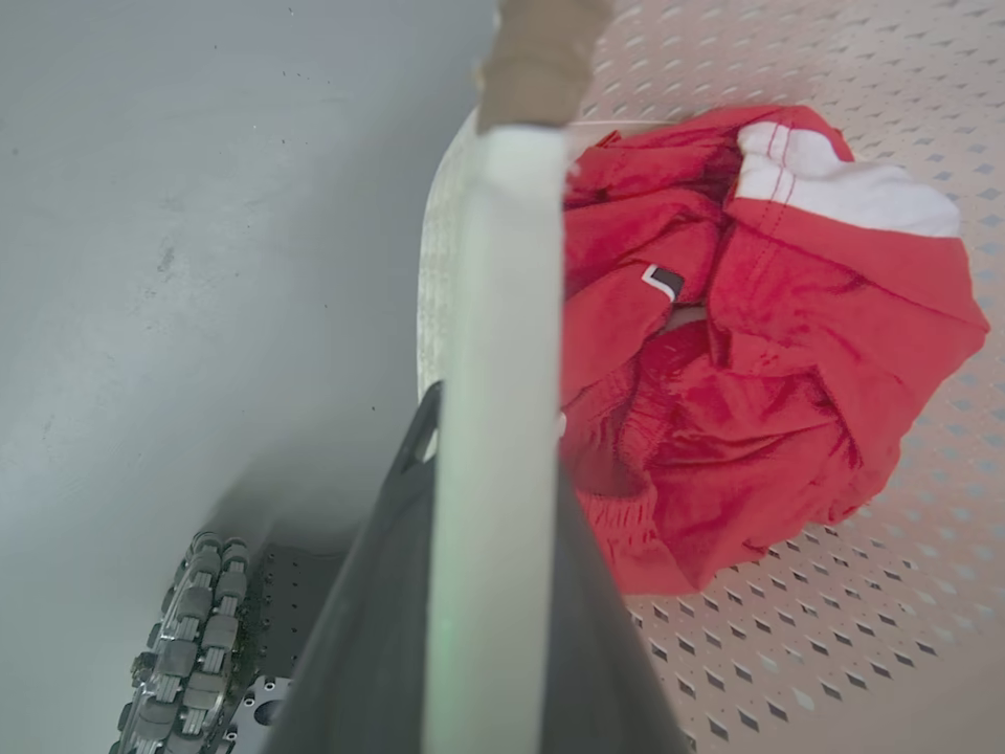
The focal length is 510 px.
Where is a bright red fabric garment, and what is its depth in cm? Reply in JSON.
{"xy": [743, 345], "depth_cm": 19.6}
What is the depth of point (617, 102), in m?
0.212
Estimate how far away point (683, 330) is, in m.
0.218
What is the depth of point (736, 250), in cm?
19.9
